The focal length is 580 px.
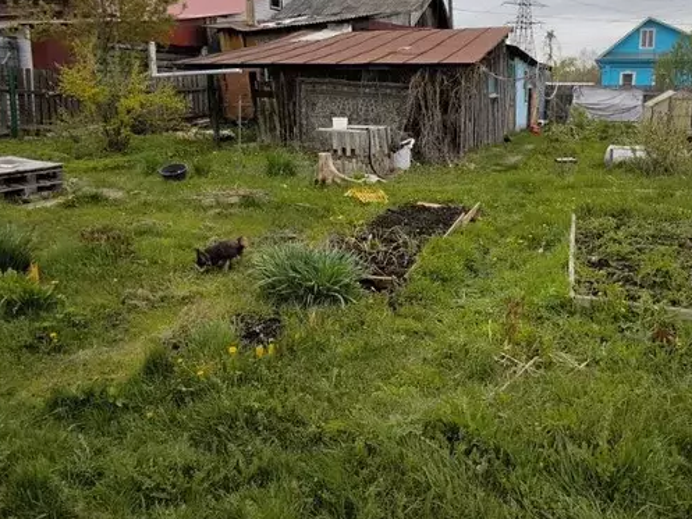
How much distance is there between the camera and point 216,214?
301 inches

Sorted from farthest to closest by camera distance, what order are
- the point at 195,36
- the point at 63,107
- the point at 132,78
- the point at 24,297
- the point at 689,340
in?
the point at 195,36 > the point at 63,107 > the point at 132,78 > the point at 24,297 > the point at 689,340

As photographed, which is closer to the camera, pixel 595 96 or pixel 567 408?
pixel 567 408

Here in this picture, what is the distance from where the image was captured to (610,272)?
4.91 metres

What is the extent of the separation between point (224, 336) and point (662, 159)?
9125 mm

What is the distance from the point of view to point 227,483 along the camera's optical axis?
2.79 metres

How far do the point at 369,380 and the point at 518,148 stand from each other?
40.0 ft

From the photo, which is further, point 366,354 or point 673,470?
point 366,354

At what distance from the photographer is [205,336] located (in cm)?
400

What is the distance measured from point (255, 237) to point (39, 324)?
8.83 ft

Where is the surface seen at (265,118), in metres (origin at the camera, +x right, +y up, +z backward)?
(-1.86, 3.47, -14.27)

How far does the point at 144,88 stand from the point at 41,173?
4850mm

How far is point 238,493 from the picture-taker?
2652mm

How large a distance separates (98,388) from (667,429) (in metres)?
3.02

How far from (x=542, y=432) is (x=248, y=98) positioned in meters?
18.4

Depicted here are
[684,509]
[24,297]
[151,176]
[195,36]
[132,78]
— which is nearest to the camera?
[684,509]

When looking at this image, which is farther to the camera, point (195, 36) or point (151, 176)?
point (195, 36)

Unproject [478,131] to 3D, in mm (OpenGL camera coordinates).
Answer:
(3281, 3153, -13628)

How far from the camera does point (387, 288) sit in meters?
4.90

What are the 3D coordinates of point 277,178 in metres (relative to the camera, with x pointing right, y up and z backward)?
(-1.10, 1.43, -10.16)

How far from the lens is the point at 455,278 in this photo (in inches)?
199

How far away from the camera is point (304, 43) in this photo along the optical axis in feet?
49.0

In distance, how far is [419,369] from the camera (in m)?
3.58
